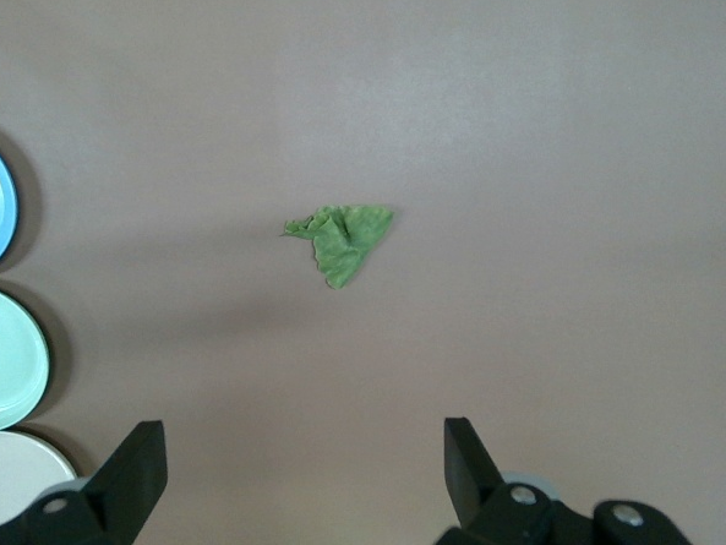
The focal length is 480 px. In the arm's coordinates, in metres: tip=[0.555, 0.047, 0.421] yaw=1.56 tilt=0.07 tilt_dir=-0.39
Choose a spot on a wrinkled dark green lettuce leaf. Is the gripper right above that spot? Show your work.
Wrinkled dark green lettuce leaf: at (343, 233)
Going straight down, the gripper lands at: (332, 242)
Offset right in the picture: about 0.013 m
Offset up in the picture: about 0.010 m
Picture right, in the arm's axes = (cos(yaw), sin(yaw)) = (cos(1.56), sin(1.56)) = (0.011, 1.000)
Picture up, in the arm's axes = (-sin(yaw), cos(yaw)) = (-1.000, 0.011)
Move = offset right * picture right + offset up * picture up = 0.013 * (0.011, 1.000) + 0.010 * (-1.000, 0.011) = (-0.010, 0.013) m
New position = tip + move = (0.555, 0.047) + (-0.010, 0.013) = (0.545, 0.060) m
Distance to move = sqrt((-0.010)^2 + 0.013^2) = 0.016 m
Lined up (within 0.02 m)? 0.016 < 0.02, so yes
